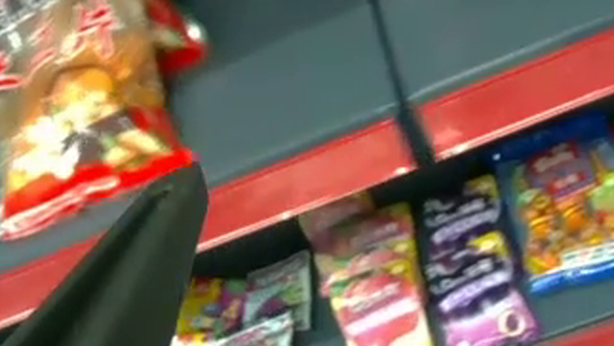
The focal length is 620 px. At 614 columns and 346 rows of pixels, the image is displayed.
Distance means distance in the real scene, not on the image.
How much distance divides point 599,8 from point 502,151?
0.449 metres

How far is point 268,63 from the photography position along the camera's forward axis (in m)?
0.534

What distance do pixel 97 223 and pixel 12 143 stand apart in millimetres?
99

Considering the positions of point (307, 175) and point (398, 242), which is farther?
point (398, 242)

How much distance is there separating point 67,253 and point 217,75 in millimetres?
186

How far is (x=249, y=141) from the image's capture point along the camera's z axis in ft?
1.562

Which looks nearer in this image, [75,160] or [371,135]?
[371,135]

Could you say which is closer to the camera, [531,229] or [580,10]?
[580,10]

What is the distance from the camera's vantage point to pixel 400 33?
0.477 m

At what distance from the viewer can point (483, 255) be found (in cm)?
77.1

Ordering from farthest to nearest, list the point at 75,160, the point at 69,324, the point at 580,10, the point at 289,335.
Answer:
the point at 289,335 > the point at 75,160 > the point at 580,10 > the point at 69,324

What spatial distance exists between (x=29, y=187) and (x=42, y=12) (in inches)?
5.36

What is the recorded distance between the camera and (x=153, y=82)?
531 millimetres

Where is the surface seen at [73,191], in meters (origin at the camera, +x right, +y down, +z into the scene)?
(-0.173, 0.016, 0.507)

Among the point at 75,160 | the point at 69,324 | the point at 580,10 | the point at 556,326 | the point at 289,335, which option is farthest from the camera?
the point at 289,335

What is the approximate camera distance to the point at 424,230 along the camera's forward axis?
84.3 cm

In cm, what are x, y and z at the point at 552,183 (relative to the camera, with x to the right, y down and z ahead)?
(31.3, 1.4, 76.6)

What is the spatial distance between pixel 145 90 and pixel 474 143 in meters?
0.262

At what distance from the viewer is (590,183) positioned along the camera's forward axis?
743mm

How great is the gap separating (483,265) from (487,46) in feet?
1.348

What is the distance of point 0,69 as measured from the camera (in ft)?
1.824

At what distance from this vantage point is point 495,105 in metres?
0.404

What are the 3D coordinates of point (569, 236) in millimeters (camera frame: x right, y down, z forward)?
(315, 77, 714)
